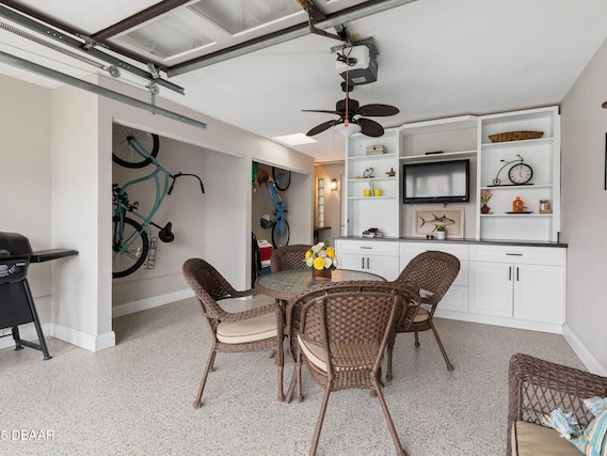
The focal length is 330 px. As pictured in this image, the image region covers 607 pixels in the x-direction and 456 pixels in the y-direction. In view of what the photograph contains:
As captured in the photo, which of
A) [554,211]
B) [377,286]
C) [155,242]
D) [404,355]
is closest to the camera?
[377,286]

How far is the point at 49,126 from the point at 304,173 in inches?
166

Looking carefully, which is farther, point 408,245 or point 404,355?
point 408,245

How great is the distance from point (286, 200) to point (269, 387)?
529cm

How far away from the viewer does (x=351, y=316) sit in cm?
169

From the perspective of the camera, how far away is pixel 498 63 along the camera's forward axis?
2.83 m

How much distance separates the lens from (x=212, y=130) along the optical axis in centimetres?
442

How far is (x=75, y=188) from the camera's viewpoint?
11.0ft

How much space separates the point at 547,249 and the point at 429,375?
2.18 metres

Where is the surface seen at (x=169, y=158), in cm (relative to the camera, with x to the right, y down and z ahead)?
(-201, -104, 491)

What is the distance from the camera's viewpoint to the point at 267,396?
7.65ft

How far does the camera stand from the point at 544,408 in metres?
1.57

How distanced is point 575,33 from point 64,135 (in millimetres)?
4635

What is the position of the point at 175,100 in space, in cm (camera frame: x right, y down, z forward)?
(-150, -150, 386)

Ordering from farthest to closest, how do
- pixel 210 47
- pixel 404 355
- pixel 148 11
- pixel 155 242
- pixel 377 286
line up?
pixel 155 242 > pixel 404 355 > pixel 210 47 > pixel 148 11 > pixel 377 286

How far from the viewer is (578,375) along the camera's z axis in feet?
4.35

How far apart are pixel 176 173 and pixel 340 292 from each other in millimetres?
4172

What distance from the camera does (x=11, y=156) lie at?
326cm

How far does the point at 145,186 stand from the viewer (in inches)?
183

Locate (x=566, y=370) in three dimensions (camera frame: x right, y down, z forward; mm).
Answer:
(1117, 601, 1357)

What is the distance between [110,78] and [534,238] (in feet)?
17.1

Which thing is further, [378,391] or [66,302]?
[66,302]

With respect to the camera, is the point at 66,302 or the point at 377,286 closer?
the point at 377,286
